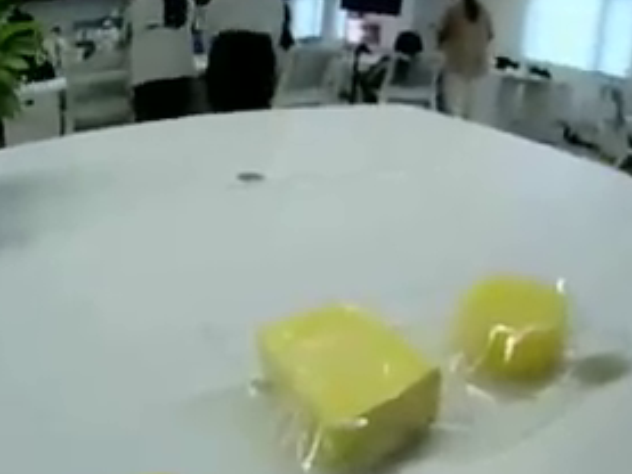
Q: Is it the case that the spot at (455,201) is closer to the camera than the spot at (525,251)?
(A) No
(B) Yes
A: (A) No
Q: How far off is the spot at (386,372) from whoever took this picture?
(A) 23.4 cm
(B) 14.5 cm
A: (A) 23.4 cm
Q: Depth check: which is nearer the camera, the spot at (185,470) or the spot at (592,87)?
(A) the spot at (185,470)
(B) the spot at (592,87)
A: (A) the spot at (185,470)
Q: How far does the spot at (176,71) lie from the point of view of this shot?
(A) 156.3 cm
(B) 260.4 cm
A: (B) 260.4 cm
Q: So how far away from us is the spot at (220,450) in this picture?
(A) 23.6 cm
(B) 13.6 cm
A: (A) 23.6 cm
